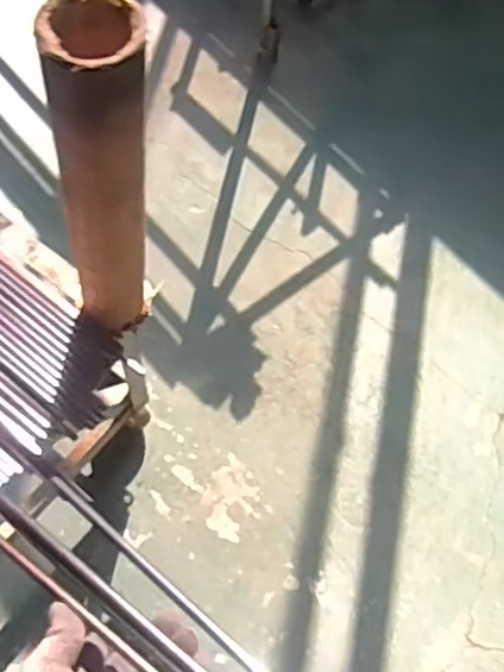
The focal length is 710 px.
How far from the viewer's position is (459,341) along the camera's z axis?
5.443ft

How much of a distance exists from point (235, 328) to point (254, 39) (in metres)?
0.870

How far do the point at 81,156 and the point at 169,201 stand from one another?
3.508ft

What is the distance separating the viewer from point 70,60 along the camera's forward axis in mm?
558

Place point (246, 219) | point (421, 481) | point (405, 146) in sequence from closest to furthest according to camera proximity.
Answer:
point (421, 481) < point (246, 219) < point (405, 146)

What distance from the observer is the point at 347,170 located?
188.1 centimetres

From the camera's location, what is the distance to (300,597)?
1.377m

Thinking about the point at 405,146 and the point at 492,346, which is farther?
the point at 405,146

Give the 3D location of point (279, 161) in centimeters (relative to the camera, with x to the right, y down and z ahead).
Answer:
(6.8, -45.2, 186.0)

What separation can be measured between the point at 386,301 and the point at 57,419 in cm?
98.1

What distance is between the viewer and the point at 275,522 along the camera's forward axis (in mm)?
1434

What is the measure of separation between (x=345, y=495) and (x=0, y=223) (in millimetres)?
858

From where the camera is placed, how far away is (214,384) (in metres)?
1.563

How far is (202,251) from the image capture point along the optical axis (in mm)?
1707

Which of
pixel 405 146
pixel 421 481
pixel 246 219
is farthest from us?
pixel 405 146

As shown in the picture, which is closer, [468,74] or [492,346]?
[492,346]

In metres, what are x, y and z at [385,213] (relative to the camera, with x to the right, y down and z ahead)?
(0.330, -0.305, 1.811)

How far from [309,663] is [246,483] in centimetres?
35.8

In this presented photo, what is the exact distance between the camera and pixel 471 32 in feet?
7.687

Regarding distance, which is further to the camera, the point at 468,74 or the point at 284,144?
the point at 468,74

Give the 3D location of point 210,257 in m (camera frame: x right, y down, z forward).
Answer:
(-0.102, -0.187, 1.706)

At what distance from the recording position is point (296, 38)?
82.51 inches

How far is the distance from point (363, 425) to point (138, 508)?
1.677ft
